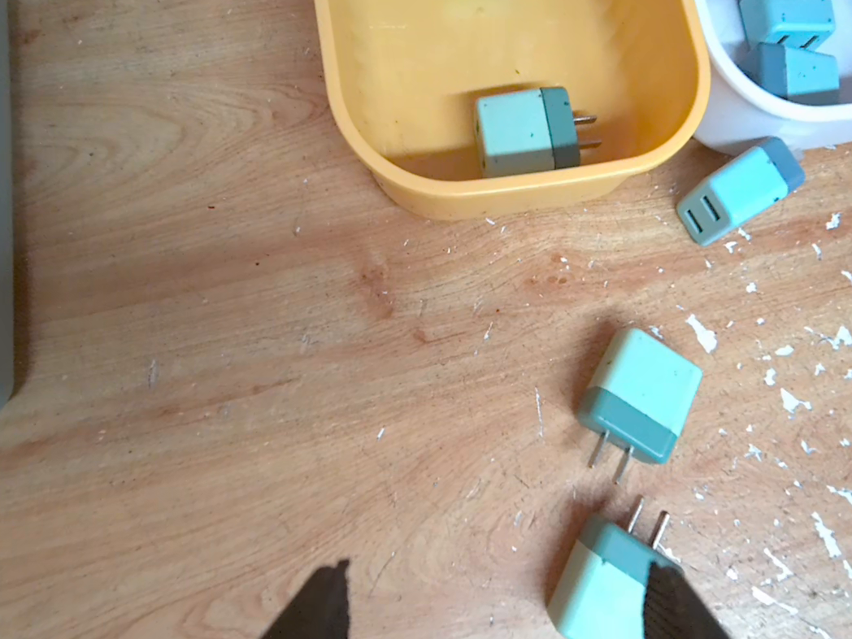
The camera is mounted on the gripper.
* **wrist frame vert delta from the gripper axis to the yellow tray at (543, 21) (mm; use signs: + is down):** -72
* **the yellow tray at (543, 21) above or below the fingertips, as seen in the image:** above
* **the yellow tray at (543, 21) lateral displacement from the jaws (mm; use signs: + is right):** 31
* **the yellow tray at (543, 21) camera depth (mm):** 308
